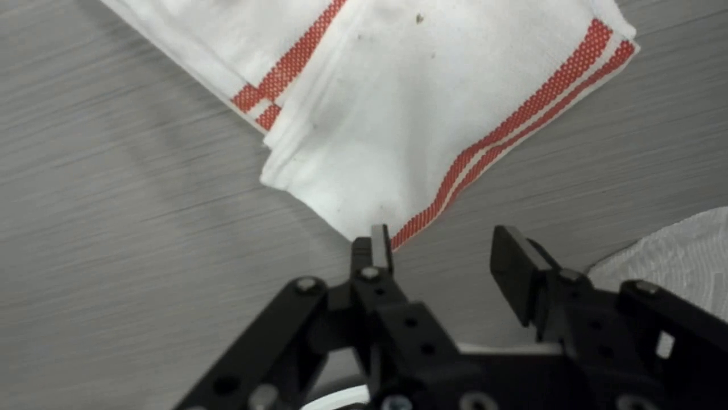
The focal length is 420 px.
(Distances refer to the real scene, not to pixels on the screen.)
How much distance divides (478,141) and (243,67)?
0.380 ft

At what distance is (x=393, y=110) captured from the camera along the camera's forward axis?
0.196m

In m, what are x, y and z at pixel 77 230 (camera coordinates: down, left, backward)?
(0.014, 0.165, -0.240)

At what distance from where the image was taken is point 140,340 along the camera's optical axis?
0.295 m

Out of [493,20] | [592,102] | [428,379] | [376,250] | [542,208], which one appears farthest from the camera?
[542,208]

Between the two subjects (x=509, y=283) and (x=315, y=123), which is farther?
(x=315, y=123)

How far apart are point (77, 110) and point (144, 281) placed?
0.370 feet

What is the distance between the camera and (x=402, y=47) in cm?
18.1

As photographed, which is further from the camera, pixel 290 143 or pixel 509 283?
pixel 290 143

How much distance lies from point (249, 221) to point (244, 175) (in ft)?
0.100

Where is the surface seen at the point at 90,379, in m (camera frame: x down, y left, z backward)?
(0.133, 0.211, -0.321)

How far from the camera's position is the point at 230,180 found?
22.3 centimetres

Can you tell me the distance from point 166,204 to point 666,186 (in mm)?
271

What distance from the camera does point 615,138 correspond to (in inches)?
8.17

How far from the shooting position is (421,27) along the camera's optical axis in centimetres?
17.7

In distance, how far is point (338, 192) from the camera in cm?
22.0

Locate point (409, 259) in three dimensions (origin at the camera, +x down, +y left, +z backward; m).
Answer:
(0.032, -0.028, -0.253)

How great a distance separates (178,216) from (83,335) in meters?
0.137

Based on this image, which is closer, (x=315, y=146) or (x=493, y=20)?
(x=493, y=20)

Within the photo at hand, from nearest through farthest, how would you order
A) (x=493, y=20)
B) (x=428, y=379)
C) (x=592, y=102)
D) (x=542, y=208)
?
(x=428, y=379) < (x=493, y=20) < (x=592, y=102) < (x=542, y=208)

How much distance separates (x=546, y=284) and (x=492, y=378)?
0.204 feet

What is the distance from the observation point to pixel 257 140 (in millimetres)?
209

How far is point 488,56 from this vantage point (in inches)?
7.22
